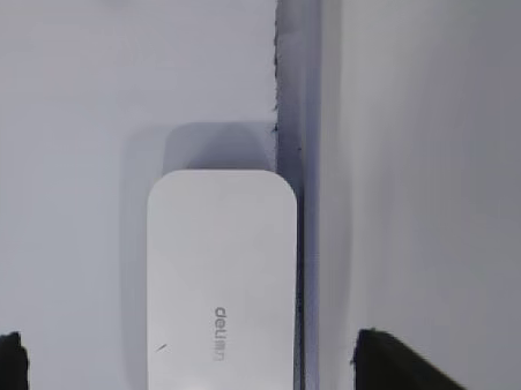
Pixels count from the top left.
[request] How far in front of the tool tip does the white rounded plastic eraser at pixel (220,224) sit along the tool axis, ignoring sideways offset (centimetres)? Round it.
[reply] That'd be 13 cm.
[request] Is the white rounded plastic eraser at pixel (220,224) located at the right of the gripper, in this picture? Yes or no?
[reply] yes
